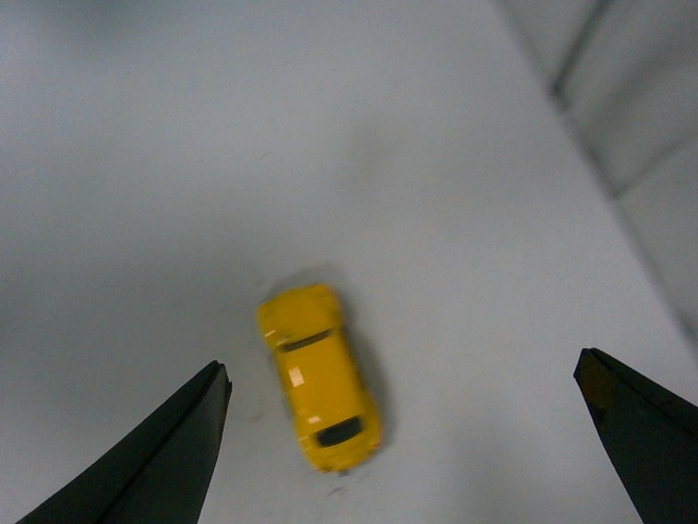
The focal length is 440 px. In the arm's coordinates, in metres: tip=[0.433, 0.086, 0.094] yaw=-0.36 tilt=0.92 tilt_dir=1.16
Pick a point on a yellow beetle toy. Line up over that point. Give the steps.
Yellow beetle toy: pixel (319, 377)
Going straight down, the gripper lands at: (339, 413)
Gap right in the picture ≈ -0.012 m
Gap up in the picture ≈ 0.019 m
Picture right, in the arm's axes = (cos(yaw), sin(yaw)) = (cos(-0.36), sin(-0.36)) = (0.936, -0.352)
Picture up, in the arm's axes = (-sin(yaw), cos(yaw)) = (0.352, 0.936)
Move = gap right · picture right + gap up · picture up = -0.012 · (0.936, -0.352) + 0.019 · (0.352, 0.936) = (-0.005, 0.022) m
Target = tip + move = (0.433, 0.086) + (-0.005, 0.022) = (0.428, 0.108) m
Distance to move = √((-0.005)² + 0.022²) = 0.023 m
Lined up before moving (within 0.02 m)? 0.023 ≥ 0.02, so no
